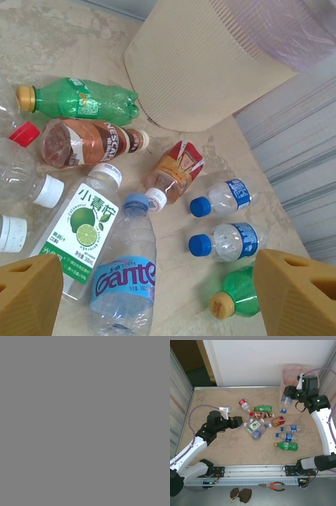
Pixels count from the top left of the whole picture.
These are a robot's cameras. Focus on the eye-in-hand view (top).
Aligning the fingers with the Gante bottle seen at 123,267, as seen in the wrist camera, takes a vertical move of 14.1 cm down.
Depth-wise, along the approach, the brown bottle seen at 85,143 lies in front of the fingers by 21.8 cm.
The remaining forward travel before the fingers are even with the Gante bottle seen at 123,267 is 13.1 cm.
